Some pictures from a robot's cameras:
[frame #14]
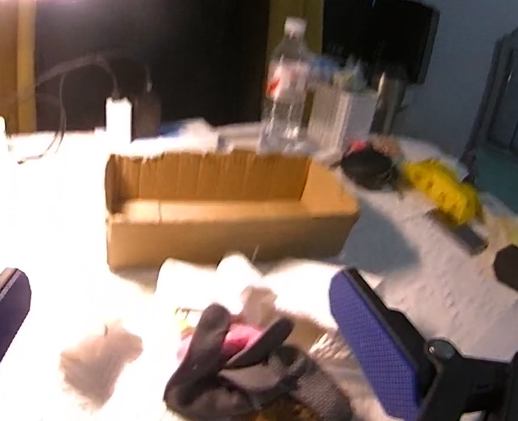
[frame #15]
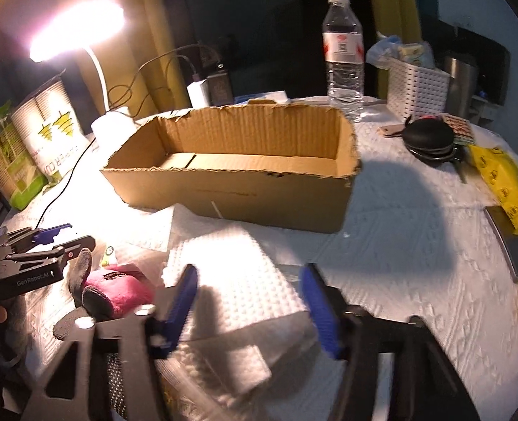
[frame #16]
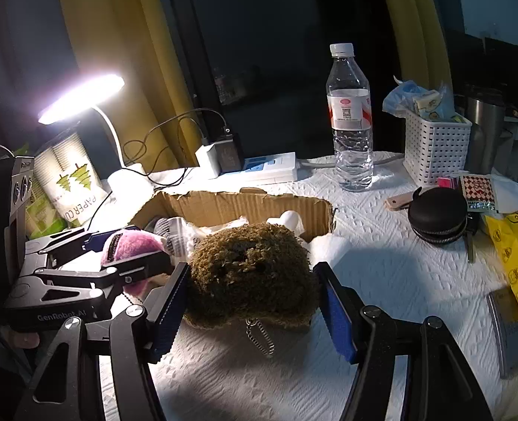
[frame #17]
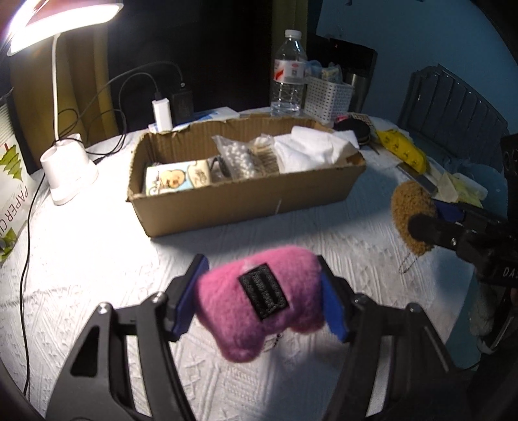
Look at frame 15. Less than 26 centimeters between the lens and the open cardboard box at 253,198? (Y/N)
Y

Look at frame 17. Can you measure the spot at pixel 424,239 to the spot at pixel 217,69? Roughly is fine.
91 centimeters

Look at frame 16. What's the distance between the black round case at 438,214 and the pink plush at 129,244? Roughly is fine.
31 centimeters

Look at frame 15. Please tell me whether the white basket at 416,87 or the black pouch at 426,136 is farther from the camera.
The white basket

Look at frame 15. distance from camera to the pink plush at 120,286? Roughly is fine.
13 centimeters

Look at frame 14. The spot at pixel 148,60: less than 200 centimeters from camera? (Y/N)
Y

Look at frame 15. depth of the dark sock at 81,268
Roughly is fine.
12 centimeters

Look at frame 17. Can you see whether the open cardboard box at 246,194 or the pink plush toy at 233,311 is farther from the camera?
The open cardboard box

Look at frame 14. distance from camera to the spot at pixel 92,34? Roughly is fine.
74 centimeters

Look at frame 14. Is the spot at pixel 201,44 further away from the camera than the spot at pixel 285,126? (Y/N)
Y

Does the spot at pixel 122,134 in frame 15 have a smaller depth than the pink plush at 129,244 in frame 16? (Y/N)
N

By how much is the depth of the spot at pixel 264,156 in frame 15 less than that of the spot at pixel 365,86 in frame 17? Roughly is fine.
16 centimeters

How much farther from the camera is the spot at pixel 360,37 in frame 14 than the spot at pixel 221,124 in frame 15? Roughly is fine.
155 centimeters

